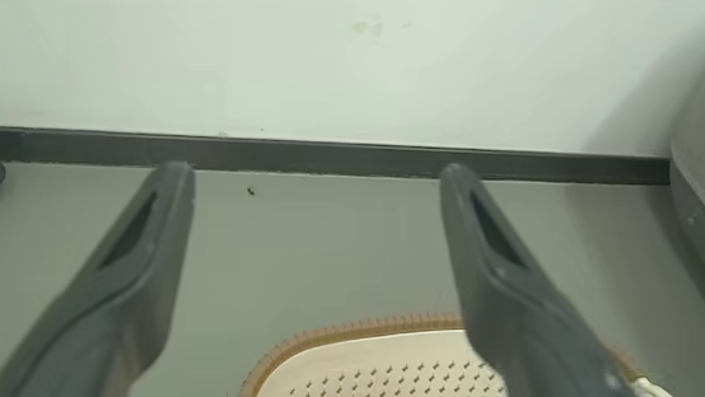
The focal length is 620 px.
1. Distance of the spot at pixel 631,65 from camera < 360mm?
no
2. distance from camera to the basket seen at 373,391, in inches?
19.4
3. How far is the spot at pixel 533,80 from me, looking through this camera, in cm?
70.5
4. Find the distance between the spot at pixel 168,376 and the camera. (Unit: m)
0.551
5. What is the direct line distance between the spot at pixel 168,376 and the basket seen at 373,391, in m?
0.190
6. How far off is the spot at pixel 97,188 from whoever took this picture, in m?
0.685
